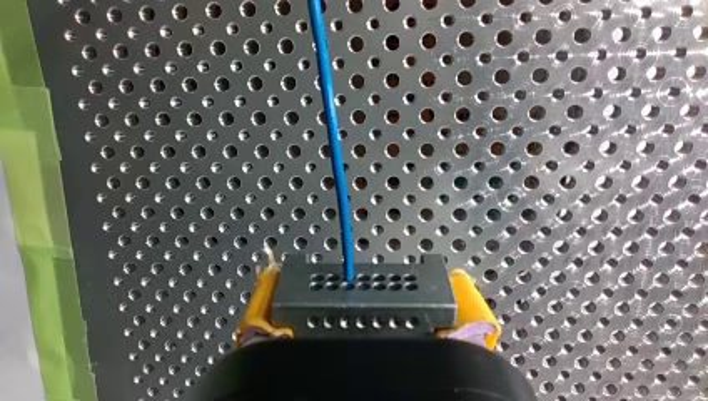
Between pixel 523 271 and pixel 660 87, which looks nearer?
pixel 660 87

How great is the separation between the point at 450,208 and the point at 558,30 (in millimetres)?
113

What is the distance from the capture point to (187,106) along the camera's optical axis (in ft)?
0.999

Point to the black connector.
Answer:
[364,289]

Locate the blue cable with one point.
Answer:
(334, 142)

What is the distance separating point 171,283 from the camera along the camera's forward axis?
0.347 meters

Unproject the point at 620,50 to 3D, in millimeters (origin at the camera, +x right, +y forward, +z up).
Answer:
(140, 268, 87)

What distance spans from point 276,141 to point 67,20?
0.140 metres

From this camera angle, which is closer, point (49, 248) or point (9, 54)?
point (9, 54)

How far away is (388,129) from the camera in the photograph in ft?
0.968

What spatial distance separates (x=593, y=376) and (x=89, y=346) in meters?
0.354

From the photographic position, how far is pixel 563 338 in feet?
1.065

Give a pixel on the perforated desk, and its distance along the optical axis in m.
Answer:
(585, 167), 0.292 m

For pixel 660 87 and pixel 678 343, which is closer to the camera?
pixel 660 87

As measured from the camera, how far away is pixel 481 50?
0.276 m

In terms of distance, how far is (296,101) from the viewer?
0.972ft

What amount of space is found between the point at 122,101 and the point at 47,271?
14.0 centimetres

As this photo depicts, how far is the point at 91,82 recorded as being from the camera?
0.307m

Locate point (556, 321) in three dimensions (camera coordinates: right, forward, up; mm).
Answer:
(128, 321, -68)

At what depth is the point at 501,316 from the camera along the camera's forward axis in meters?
0.327
